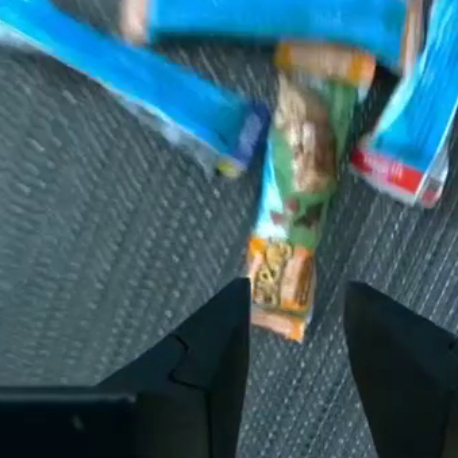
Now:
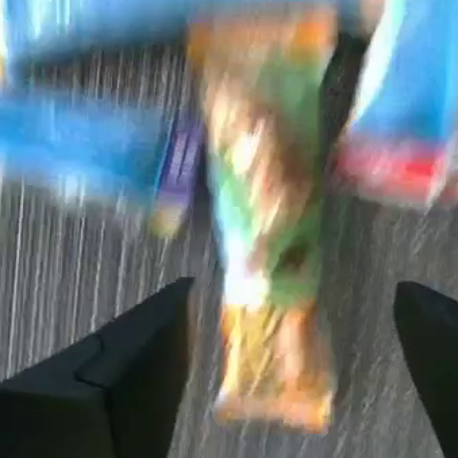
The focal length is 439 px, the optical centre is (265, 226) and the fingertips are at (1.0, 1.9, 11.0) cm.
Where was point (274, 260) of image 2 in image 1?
[296, 217]
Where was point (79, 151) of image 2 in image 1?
[182, 104]
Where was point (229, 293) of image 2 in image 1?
[260, 226]
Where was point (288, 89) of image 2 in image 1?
[333, 104]
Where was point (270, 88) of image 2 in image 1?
[322, 100]
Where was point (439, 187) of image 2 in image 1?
[415, 197]
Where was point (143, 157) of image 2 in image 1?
[226, 120]
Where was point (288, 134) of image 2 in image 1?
[326, 133]
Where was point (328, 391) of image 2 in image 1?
[308, 316]
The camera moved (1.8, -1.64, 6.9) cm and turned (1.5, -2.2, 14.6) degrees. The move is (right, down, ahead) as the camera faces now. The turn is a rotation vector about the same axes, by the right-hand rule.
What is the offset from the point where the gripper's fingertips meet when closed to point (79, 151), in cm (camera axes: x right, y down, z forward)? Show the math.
Same point in image 1: (182, 104)
Lens distortion: small
With the camera's turn undone = (182, 104) rotated by (-1.5, 2.2, -14.6) degrees = (173, 139)
Parallax in x = 173 - 79 = 94 px
Pixels from centre = 173 - 265 = -92 px
Depth = (focal length · move right - pixels from centre · move ahead) / parallax = (439 · 1.8 - (-92) · 6.9) / 94 = (790.2 - (-634.8)) / 94 = 1425 / 94 = 15.2 cm
Right of the camera = (x - centre x) · depth / focal length = (79 - 265) · 15.2 / 439 = -6.4 cm
Down from the camera = (y - centre y) · depth / focal length = (151 - 226) · 15.2 / 439 = -2.6 cm
From the fingertips = (right, down, depth) - fingertips = (-6.4, -2.6, 15.2) - (1.0, 1.9, 11.0) = (-7.4, -4.5, 4.2) cm
Between the fingers? no
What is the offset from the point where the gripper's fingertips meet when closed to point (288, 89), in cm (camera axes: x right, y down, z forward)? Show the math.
Same point in image 1: (333, 104)
Lens distortion: small
With the camera's turn undone = (333, 104) rotated by (-1.5, 2.2, -14.6) degrees = (318, 100)
Parallax in x = 318 - 288 = 30 px
Pixels from centre = 318 - 265 = 53 px
Depth = (focal length · move right - pixels from centre · move ahead) / parallax = (439 · 1.8 - 53 · 6.9) / 30 = (790.2 - 365.7) / 30 = 424.5 / 30 = 14.2 cm
Right of the camera = (x - centre x) · depth / focal length = (288 - 265) · 14.2 / 439 = 0.7 cm
Down from the camera = (y - centre y) · depth / focal length = (89 - 226) · 14.2 / 439 = -4.4 cm
From the fingertips = (right, down, depth) - fingertips = (0.7, -4.4, 14.2) - (1.0, 1.9, 11.0) = (-0.3, -6.3, 3.2) cm
Between the fingers? no
